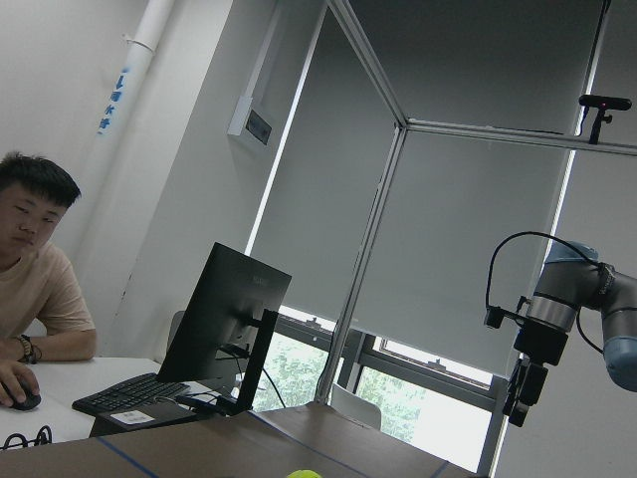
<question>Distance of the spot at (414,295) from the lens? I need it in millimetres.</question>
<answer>approx. 2576 millimetres</answer>
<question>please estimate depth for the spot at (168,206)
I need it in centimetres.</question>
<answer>approx. 229.4 centimetres</answer>
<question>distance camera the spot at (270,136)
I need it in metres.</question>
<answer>approx. 2.989 metres</answer>
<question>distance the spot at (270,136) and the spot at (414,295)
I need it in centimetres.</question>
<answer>approx. 135.7 centimetres</answer>
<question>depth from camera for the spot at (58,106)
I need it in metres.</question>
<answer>approx. 2.177 metres</answer>
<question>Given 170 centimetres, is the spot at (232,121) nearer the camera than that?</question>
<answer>no</answer>
